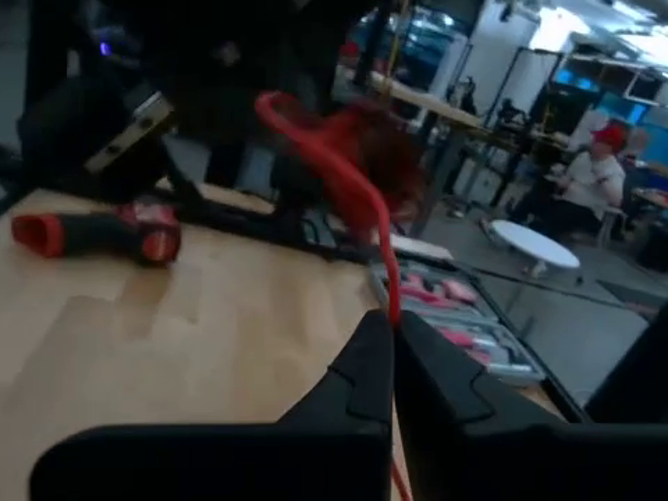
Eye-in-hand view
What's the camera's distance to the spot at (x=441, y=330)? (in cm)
Maybe 62.4 centimeters.
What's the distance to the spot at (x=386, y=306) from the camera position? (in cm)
Looks like 66.4 centimeters.
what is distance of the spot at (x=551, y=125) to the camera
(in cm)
I'd say 380.2 centimeters.
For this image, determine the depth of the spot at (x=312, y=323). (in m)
Roughly 0.575 meters.
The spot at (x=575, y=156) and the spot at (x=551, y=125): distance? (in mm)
Best guess: 345 millimeters.
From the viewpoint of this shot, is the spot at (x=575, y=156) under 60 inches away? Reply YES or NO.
NO
